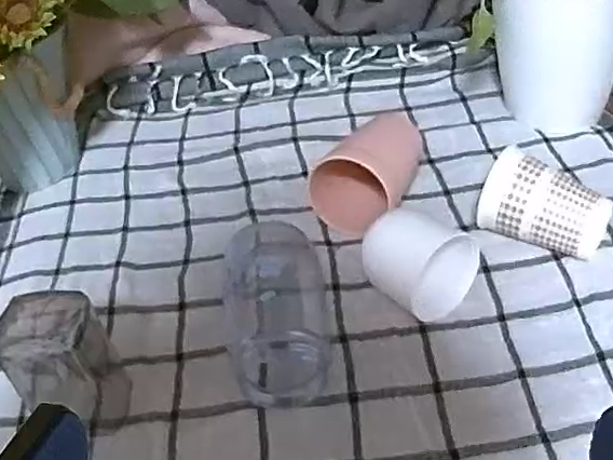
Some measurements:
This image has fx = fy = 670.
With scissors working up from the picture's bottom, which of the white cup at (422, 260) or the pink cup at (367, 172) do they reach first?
the white cup

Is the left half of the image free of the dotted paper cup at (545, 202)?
yes

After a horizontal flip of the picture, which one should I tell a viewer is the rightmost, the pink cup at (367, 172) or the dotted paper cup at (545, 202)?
the pink cup

